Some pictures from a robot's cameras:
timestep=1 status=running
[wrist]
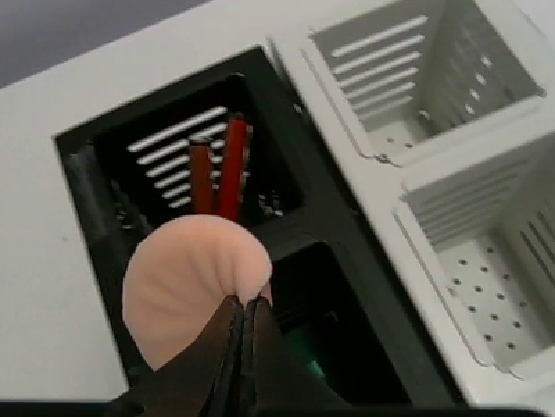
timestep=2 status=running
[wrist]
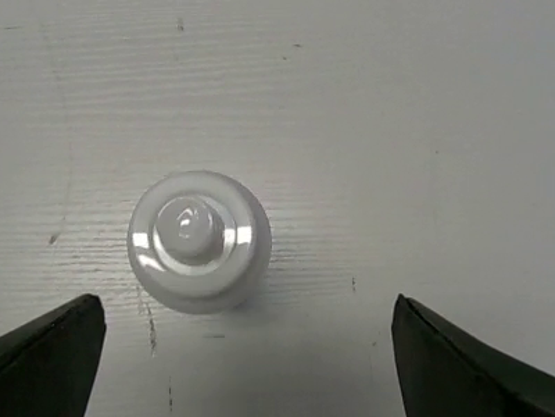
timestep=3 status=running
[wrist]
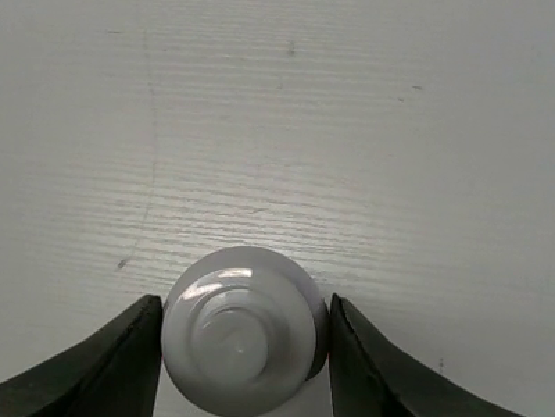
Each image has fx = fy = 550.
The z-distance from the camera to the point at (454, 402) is 8cm.
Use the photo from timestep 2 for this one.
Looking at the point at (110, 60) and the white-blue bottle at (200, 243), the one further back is the point at (110, 60).
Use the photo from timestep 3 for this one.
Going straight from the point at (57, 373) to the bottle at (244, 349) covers 4cm.
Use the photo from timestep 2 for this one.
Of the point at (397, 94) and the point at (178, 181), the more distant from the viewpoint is the point at (397, 94).
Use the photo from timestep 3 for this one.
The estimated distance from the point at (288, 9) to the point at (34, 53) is 13cm.
